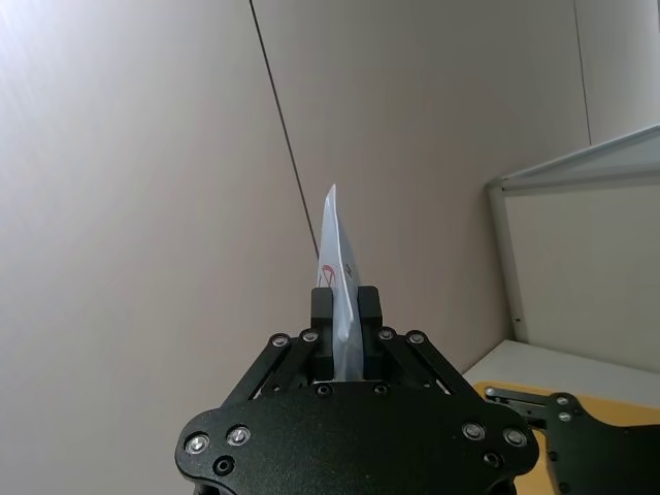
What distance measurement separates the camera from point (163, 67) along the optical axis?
1.255 ft

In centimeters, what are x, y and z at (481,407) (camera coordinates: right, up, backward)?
(4.1, -4.3, -10.9)

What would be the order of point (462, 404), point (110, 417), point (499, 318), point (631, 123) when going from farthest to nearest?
1. point (631, 123)
2. point (499, 318)
3. point (110, 417)
4. point (462, 404)

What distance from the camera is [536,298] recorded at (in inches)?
26.20

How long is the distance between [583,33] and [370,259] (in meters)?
0.648

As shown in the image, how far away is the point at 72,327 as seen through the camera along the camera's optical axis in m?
0.374

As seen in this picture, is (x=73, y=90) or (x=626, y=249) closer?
(x=73, y=90)

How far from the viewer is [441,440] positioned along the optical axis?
100 millimetres

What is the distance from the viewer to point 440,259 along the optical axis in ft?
2.071

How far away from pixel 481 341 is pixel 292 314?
386mm

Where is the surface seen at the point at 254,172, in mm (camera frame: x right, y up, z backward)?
(-82, 84, -447)

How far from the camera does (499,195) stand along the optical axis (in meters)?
0.656

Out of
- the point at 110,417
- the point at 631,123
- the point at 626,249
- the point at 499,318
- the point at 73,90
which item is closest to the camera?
the point at 73,90

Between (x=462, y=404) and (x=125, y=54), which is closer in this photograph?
(x=462, y=404)

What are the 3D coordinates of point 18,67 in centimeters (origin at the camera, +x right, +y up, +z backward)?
(-25.1, 14.6, -32.5)

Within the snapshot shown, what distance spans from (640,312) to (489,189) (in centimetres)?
27.5

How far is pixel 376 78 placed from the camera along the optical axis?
523 mm

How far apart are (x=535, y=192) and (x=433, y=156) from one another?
0.167 m

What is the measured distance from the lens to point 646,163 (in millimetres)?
500

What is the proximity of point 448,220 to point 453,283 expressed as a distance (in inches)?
4.10

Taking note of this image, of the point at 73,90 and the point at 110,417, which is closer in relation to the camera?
the point at 73,90

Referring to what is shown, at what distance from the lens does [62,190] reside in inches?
13.86

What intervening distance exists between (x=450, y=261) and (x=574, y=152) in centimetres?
33.6
